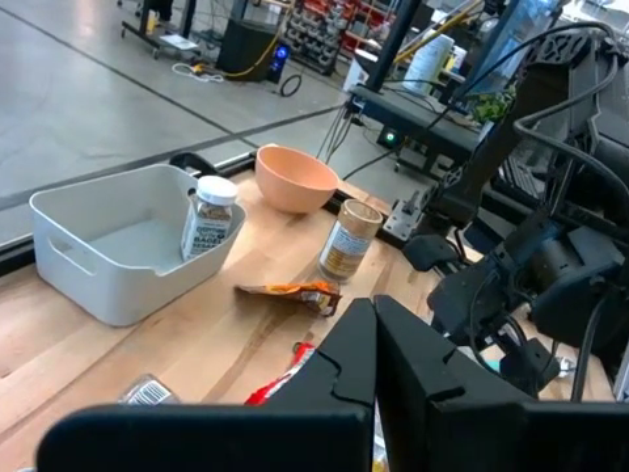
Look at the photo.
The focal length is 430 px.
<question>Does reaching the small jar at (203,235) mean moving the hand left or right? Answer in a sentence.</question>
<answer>With respect to the fingers, the small jar at (203,235) is located on the left.</answer>
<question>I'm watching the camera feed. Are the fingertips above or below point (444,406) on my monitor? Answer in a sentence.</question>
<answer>In the image, the fingertips are above point (444,406).</answer>
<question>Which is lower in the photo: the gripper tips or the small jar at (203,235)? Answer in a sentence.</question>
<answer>The gripper tips are lower in the photo.</answer>
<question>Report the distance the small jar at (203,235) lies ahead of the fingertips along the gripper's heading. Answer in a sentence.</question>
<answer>Only counting the approach direction, the small jar at (203,235) is forward of the fingertip plane by 367 mm.</answer>
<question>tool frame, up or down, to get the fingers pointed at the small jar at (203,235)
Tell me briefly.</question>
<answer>Move down.</answer>
